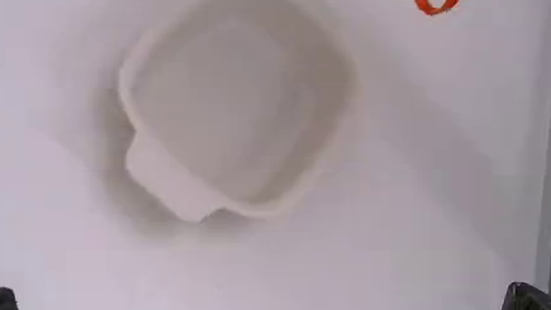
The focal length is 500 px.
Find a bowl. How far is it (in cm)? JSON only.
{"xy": [237, 96], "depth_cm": 37.9}
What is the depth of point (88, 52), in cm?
33.6
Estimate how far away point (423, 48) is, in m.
0.540
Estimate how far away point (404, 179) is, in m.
0.435
